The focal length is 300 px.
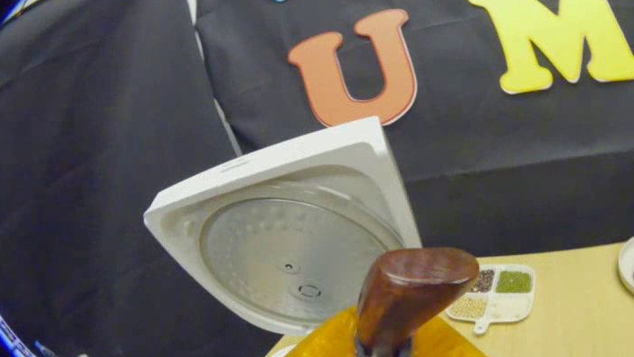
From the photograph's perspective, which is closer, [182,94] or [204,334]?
[182,94]

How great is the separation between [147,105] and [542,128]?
97.1 cm

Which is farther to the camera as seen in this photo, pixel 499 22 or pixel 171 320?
pixel 171 320

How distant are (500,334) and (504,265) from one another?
186mm

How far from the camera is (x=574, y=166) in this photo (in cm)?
42.8

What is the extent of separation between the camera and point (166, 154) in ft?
2.302

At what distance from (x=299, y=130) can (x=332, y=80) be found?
167mm

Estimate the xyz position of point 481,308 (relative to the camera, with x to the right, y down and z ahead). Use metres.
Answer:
(0.269, 0.253, 0.387)

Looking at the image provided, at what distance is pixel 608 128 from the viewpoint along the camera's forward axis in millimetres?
359

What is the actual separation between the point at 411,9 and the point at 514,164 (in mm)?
463

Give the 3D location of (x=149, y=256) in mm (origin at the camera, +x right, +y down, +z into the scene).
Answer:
(-542, 261, 765)

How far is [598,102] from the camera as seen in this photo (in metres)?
0.360

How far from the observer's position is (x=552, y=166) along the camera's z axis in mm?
458

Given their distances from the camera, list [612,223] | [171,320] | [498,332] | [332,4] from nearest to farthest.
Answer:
[498,332] < [612,223] < [332,4] < [171,320]

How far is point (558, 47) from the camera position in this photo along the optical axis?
383 millimetres

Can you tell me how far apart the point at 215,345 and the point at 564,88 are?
133.0cm

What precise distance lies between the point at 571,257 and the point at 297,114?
2.429 feet

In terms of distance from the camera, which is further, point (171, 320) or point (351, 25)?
point (171, 320)

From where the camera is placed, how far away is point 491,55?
47.4 cm

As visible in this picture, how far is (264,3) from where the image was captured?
2.159 feet

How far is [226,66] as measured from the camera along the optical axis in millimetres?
720

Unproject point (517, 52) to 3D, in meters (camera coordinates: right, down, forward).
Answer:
(0.399, -0.313, 0.441)

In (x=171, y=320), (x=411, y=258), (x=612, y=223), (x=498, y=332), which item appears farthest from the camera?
(x=171, y=320)
